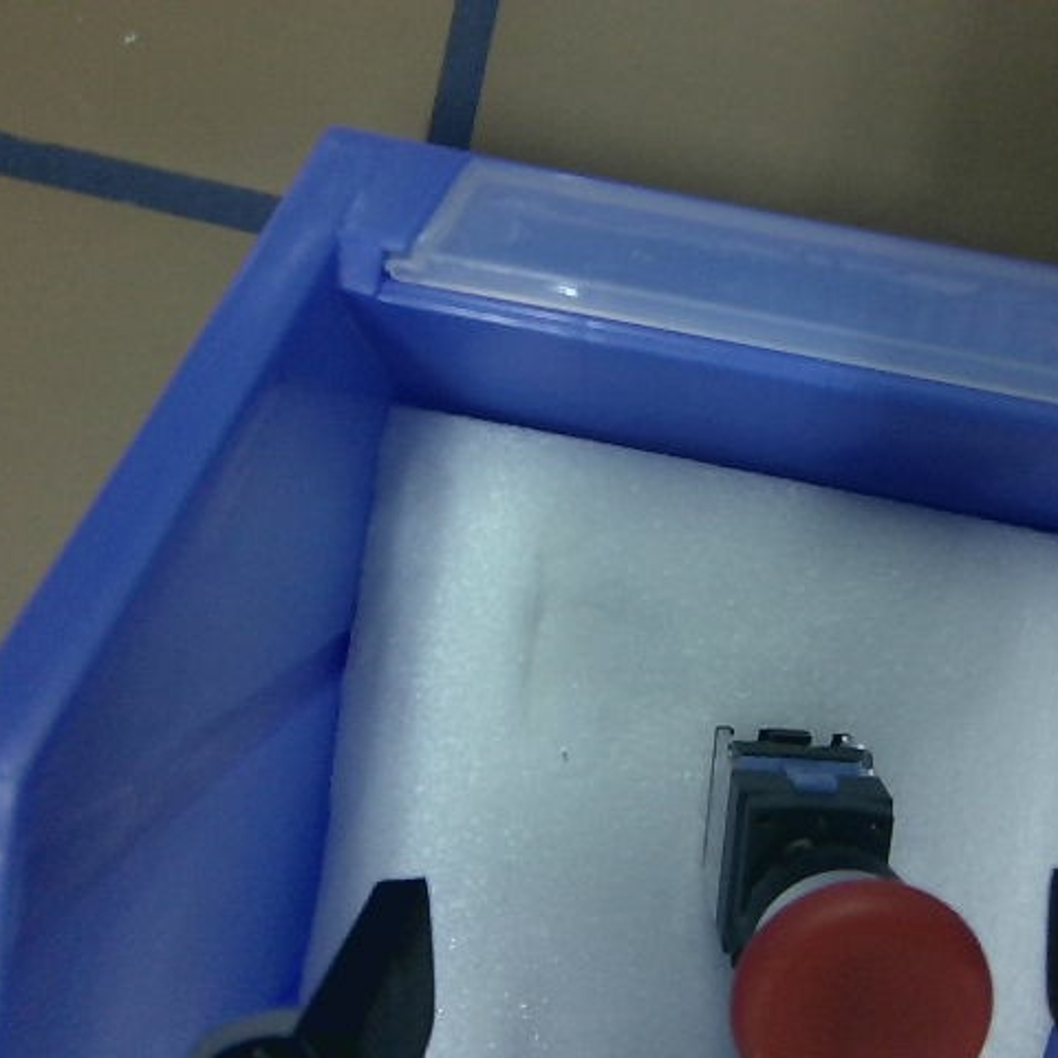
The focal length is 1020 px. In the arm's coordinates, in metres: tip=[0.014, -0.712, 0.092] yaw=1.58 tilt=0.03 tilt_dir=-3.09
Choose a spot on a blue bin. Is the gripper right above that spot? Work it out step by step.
Blue bin: at (139, 748)
Where the gripper would land: (731, 899)
Offset right in the image: about -0.084 m
Offset up in the image: about 0.031 m
Image right, in the arm's axes = (cos(yaw), sin(yaw)) = (cos(1.58), sin(1.58)) = (-0.009, 1.000)
Image up, in the arm's axes = (-sin(yaw), cos(yaw)) = (-1.000, -0.009)
Move = offset right * image right + offset up * image up = -0.084 * (-0.009, 1.000) + 0.031 * (-1.000, -0.009) = (-0.030, -0.084) m
New position = tip + move = (0.014, -0.712) + (-0.030, -0.084) = (-0.016, -0.796) m
Length of the move = sqrt((-0.030)^2 + (-0.084)^2) = 0.089 m
Lined up (within 0.02 m)? 0.089 >= 0.02, so no
